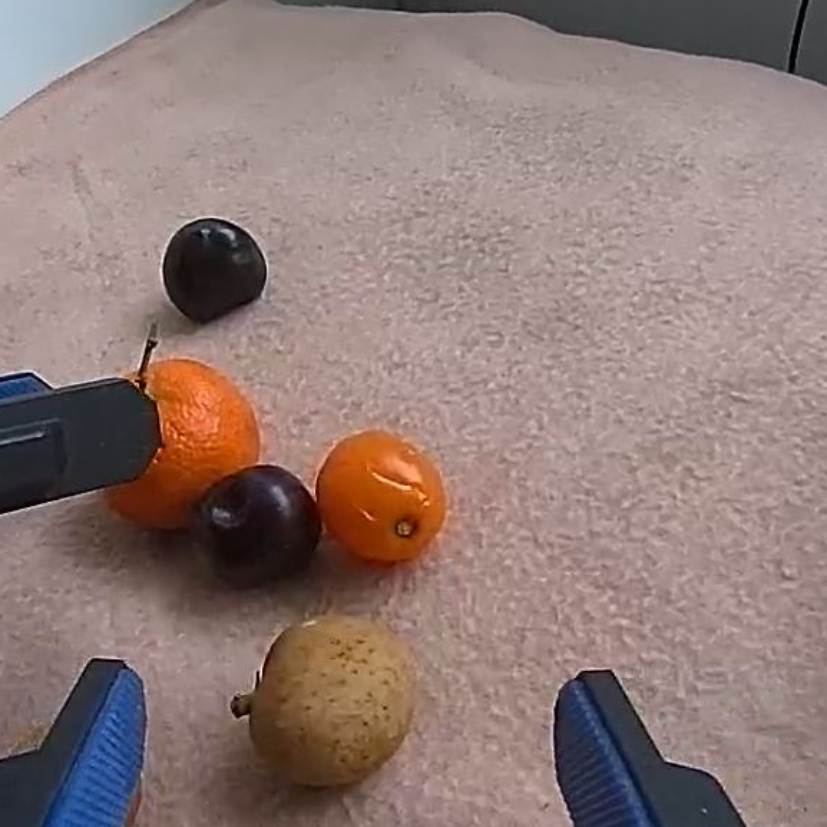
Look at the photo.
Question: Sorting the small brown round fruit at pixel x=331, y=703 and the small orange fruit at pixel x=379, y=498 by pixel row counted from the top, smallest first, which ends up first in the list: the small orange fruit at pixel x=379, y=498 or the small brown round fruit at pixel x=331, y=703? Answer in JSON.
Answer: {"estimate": "the small orange fruit"}

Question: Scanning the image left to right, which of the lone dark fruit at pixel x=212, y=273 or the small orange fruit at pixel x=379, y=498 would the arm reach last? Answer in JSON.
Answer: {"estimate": "the small orange fruit"}

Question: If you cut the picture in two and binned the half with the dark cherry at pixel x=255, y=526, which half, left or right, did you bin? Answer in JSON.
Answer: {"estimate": "left"}

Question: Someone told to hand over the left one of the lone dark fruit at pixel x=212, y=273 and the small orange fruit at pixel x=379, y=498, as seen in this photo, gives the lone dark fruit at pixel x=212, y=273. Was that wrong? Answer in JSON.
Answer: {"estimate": "no"}

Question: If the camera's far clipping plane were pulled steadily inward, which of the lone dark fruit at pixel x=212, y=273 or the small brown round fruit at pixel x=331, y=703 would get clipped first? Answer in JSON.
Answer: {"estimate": "the lone dark fruit"}

